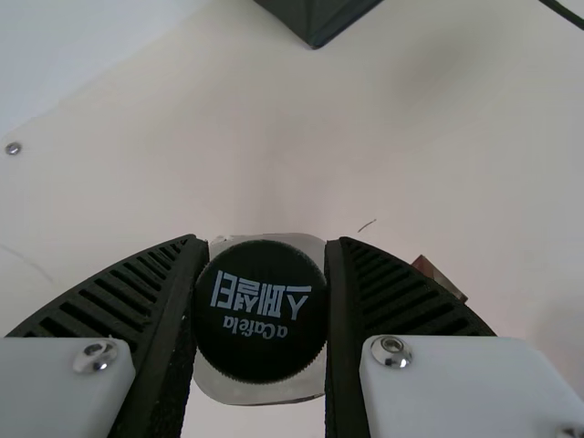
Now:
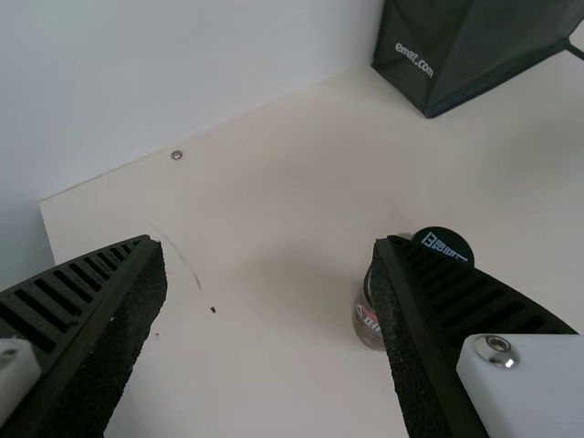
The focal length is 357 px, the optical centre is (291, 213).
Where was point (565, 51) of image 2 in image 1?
out of view
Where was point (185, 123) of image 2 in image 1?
[9, 105]
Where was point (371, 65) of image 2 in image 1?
out of view
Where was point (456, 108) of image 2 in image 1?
[344, 30]
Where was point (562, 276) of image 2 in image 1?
[466, 205]
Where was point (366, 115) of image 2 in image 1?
[243, 55]
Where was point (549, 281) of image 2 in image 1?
[455, 213]
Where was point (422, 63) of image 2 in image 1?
out of view
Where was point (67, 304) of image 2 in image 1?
on the gripper
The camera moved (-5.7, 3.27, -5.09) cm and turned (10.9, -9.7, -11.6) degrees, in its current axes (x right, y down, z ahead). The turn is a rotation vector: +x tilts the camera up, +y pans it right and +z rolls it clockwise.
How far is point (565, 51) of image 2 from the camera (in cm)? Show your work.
Match in image 1: out of view, so can't triangulate
Depth by eye ≈ 54.4 cm
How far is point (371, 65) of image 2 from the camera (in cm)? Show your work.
Match in image 1: out of view, so can't triangulate
Depth by eye ≈ 53.1 cm
